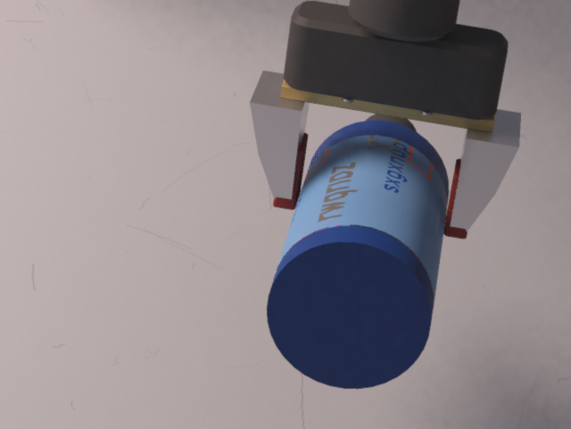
If I'm looking through this camera, how far away is the bottle at (361,256)?
A: 140.5 cm
B: 73.7 cm
B
Roughly how far is the bottle at (361,256) from the spot at (358,117) in the actual scene?
A: 96.2 cm
B: 157.4 cm
C: 35.9 cm
D: 58.8 cm
C
Who's farther from the camera here, the spot at (412,299) or the spot at (469,17)?
A: the spot at (412,299)
B: the spot at (469,17)
B
